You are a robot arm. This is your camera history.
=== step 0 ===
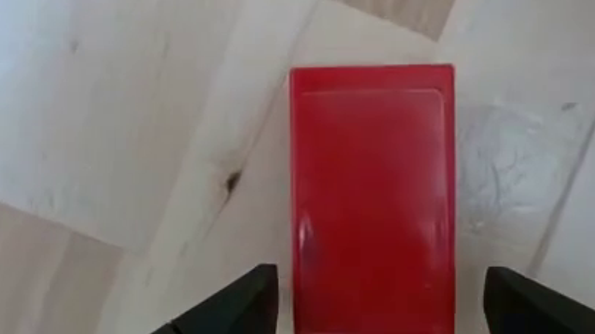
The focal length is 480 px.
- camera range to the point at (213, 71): 0.118 m
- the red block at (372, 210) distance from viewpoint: 0.097 m
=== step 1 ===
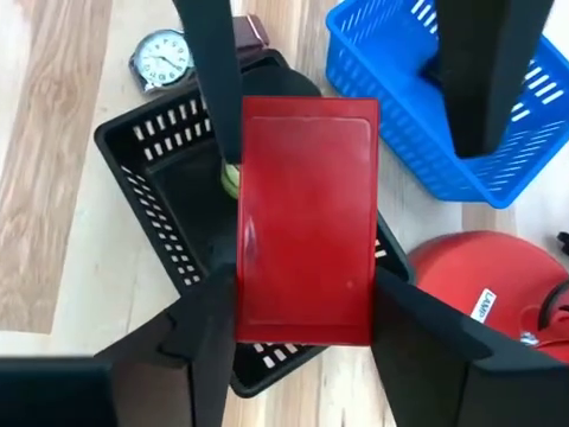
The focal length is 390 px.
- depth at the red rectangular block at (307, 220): 0.095 m
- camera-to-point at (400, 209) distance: 0.277 m
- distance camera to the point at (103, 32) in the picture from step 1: 0.259 m
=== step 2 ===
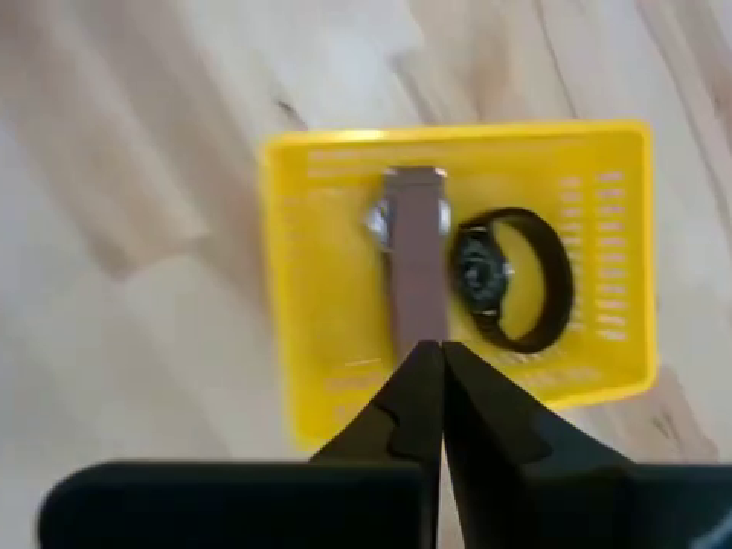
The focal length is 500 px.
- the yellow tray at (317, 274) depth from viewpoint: 0.228 m
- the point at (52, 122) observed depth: 0.207 m
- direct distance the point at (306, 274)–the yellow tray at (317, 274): 0.005 m
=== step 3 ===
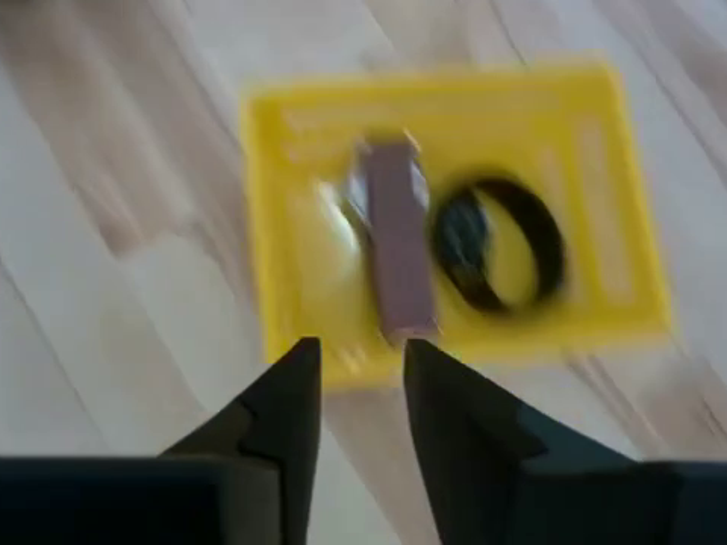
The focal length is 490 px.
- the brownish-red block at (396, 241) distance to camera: 0.219 m
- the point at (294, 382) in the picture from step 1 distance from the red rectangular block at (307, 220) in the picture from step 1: 0.179 m
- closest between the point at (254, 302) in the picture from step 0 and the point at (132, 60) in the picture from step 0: The point at (254, 302) in the picture from step 0
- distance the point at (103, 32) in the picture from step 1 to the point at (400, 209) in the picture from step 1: 0.240 m
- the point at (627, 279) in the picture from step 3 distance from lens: 0.209 m
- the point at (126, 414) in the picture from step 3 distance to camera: 0.211 m
